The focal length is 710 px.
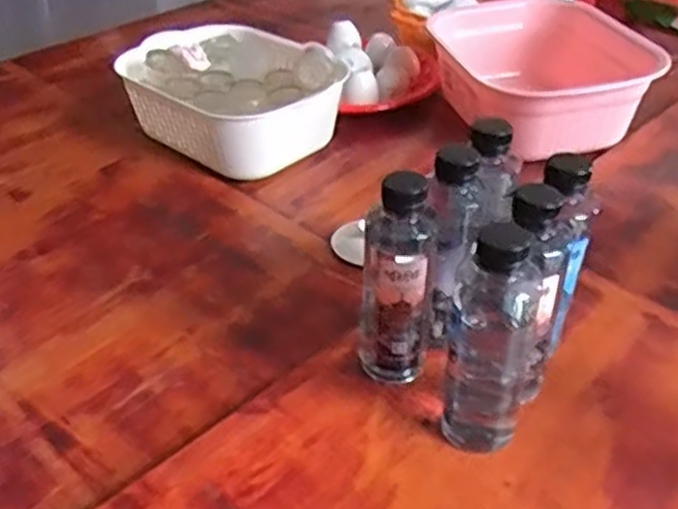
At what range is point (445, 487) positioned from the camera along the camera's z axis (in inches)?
19.90

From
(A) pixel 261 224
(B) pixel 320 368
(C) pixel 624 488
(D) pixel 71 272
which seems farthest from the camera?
(A) pixel 261 224

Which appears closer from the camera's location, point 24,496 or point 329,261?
point 24,496

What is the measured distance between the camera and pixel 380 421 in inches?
21.63

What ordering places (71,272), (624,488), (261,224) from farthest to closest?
(261,224) > (71,272) > (624,488)

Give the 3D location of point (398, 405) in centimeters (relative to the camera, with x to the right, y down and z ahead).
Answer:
(4.6, 11.8, 56.3)

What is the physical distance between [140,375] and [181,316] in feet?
0.269

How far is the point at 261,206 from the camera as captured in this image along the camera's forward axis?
2.728 ft

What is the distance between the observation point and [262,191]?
855 mm

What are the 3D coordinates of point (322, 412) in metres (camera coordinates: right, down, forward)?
(-0.014, 0.123, 0.555)

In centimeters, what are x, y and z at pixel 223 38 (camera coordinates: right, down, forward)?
(-16.4, -30.4, 99.4)

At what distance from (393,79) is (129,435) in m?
0.680

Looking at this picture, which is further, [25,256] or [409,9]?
[409,9]

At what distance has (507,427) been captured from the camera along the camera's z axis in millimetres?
528

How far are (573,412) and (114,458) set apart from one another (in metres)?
0.354

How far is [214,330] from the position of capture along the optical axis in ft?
2.153

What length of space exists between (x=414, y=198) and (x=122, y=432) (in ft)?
0.965

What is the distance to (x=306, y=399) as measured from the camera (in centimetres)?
56.4

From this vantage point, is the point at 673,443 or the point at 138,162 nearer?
the point at 673,443

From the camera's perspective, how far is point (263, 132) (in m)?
0.807

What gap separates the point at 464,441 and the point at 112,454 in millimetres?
267

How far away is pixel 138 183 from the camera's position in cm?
87.1

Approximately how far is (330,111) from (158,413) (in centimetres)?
45.8
